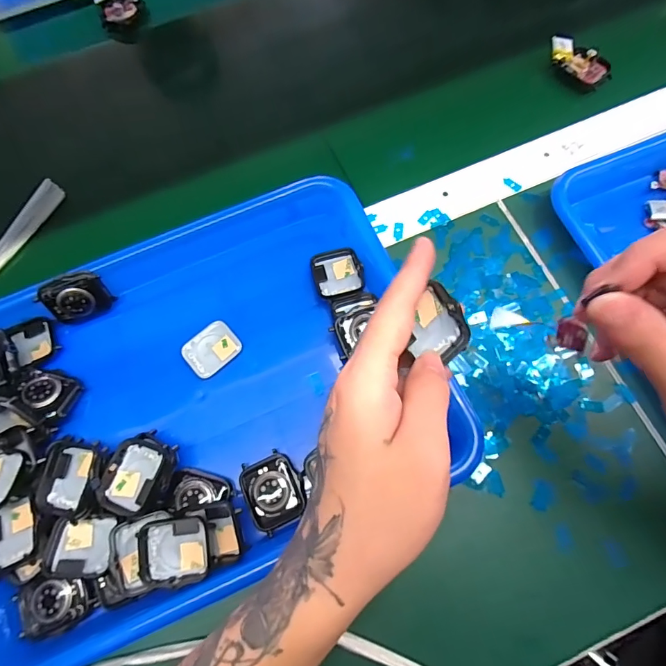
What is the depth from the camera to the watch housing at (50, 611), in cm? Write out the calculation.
Edge pixels: (18, 607), (92, 607)
Physical span parallel to the image plane ≈ 4.6 cm
Span in pixels = 92 − 18 = 74 px
Focal length ≈ 420 px
Distance from the camera = focal length × physical span ÷ span in pixels = 420 × 4.6 ÷ 74 = 26.1 cm
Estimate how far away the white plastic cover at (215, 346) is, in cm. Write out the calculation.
Edge pixels: (190, 367), (233, 332)
Physical span parallel to the image plane ≈ 4.2 cm
Span in pixels = √((233 − 190)² + (367 − 332)²) = 55 px
Distance from the camera = focal length × physical span ÷ span in pixels = 420 × 4.2 ÷ 55 = 32.1 cm
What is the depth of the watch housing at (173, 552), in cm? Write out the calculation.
Edge pixels: (138, 551), (208, 551)
Physical span parallel to the image plane ≈ 4.3 cm
Span in pixels = 208 − 138 = 70 px
Distance from the camera = focal length × physical span ÷ span in pixels = 420 × 4.3 ÷ 70 = 25.8 cm
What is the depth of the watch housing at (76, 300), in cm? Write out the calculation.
Edge pixels: (48, 310), (104, 283)
Physical span parallel to the image plane ≈ 4.7 cm
Span in pixels = √((104 − 48)² + (310 − 283)²) = 62 px
Distance from the camera = focal length × physical span ÷ span in pixels = 420 × 4.7 ÷ 62 = 31.8 cm
